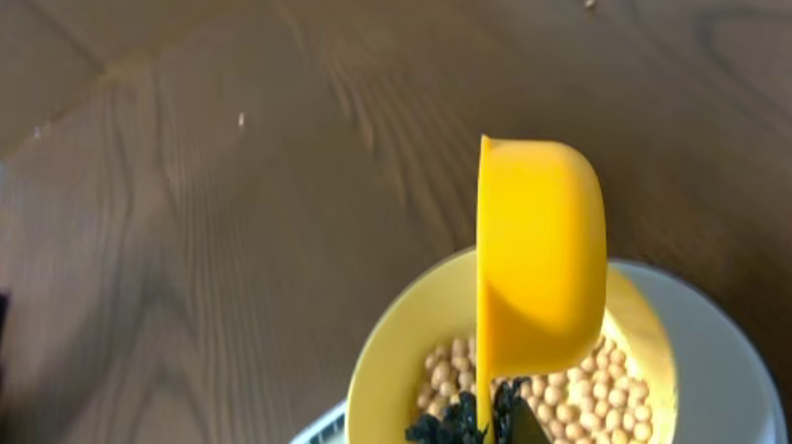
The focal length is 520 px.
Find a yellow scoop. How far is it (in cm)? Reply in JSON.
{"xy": [539, 197], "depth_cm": 11.5}
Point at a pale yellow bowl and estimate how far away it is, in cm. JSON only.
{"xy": [430, 316], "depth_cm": 22.3}
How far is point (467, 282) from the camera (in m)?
0.222
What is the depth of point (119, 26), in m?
0.707
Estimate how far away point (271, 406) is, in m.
0.317
